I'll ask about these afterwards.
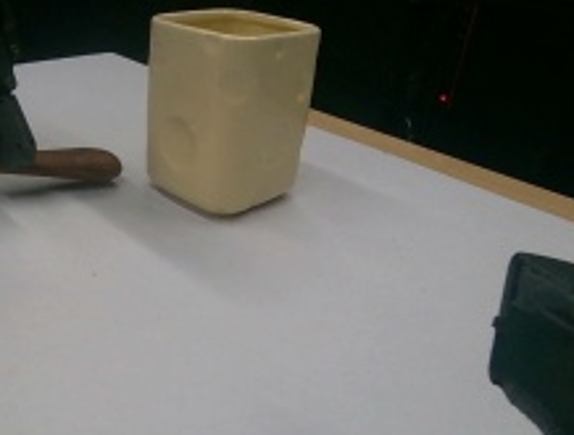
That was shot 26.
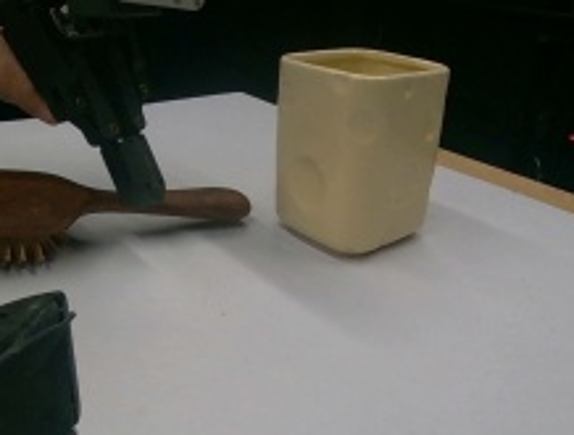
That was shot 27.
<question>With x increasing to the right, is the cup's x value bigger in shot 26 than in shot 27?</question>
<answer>no</answer>
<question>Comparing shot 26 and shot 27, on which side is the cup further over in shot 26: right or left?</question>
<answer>left</answer>
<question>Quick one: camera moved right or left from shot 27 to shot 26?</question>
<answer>right</answer>
